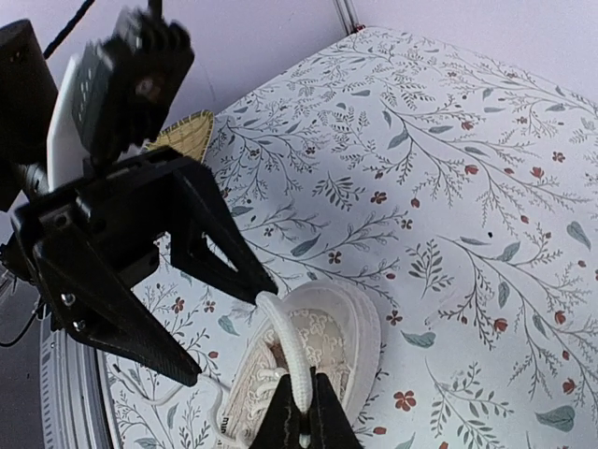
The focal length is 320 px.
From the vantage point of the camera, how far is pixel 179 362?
11.2 cm

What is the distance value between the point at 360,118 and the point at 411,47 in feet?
0.738

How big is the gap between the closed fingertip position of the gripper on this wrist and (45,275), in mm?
113

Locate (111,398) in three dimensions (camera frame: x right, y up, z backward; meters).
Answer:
(-0.220, -0.204, -0.287)

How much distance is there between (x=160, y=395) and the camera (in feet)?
0.892

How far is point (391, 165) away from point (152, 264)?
0.267m

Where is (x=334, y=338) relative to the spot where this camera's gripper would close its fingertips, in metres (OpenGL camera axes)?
(0.021, -0.026, -0.112)

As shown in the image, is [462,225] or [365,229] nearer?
[462,225]

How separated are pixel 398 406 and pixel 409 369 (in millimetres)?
30

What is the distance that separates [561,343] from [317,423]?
22.7 centimetres

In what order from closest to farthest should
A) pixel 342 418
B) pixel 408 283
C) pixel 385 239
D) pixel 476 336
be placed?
pixel 342 418 → pixel 476 336 → pixel 408 283 → pixel 385 239

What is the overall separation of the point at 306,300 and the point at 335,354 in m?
0.046

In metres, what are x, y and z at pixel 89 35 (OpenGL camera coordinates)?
(-0.388, 0.344, -0.424)

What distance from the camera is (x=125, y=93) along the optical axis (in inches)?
3.40

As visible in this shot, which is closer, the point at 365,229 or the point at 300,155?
the point at 365,229

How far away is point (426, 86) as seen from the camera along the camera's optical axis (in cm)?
40.6

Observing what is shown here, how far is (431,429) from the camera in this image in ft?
0.594

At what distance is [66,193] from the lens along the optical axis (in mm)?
125

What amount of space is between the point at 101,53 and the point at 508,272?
29.4 centimetres

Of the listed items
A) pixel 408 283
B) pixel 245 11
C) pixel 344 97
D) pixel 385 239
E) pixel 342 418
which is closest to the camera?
pixel 342 418

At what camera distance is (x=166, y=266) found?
37.8 centimetres

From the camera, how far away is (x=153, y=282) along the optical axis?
1.213 feet

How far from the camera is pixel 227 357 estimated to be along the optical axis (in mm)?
276

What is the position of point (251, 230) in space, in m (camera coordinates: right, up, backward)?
(-0.056, -0.009, -0.361)

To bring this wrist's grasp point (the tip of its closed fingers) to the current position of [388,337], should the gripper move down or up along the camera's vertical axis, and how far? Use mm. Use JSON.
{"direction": "down", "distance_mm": 39}

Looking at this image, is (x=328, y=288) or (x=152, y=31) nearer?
(x=152, y=31)

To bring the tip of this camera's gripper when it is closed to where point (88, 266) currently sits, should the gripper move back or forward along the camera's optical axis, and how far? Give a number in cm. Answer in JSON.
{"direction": "forward", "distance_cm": 1.8}
